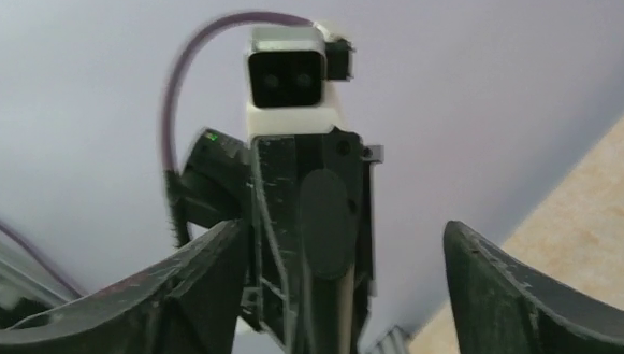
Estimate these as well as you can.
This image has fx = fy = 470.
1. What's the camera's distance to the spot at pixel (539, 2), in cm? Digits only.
69.7
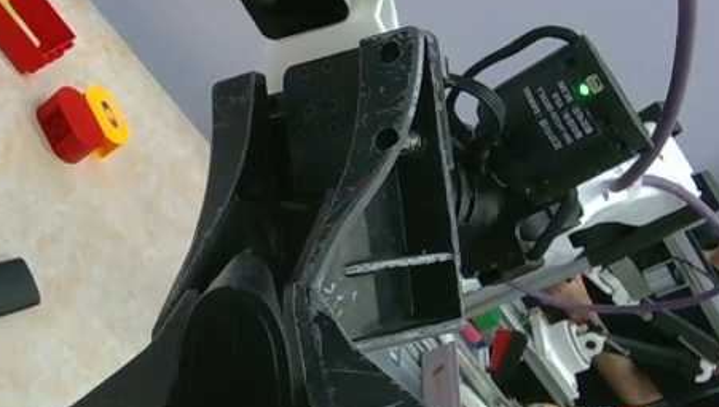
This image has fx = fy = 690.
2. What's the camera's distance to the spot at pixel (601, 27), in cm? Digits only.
79.0
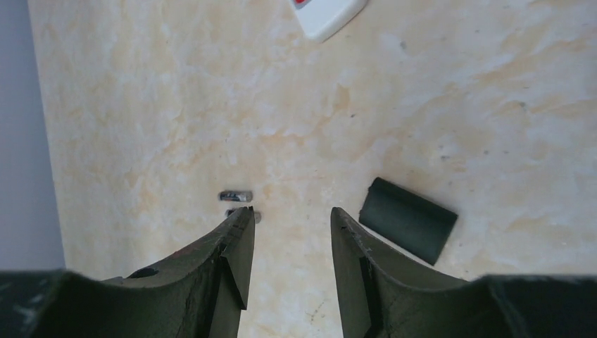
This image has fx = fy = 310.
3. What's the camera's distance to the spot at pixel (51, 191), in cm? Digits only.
66.8
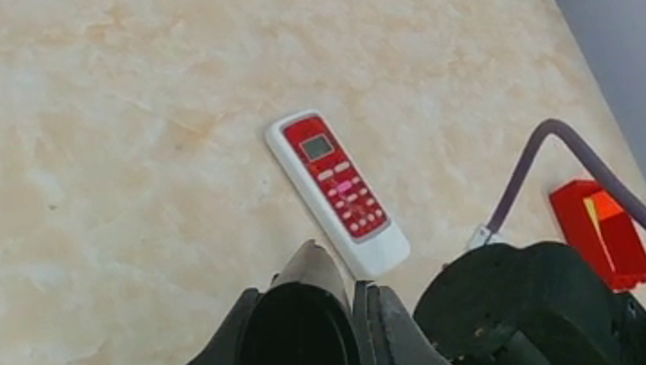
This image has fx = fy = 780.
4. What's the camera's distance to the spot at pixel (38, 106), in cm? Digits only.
47.8
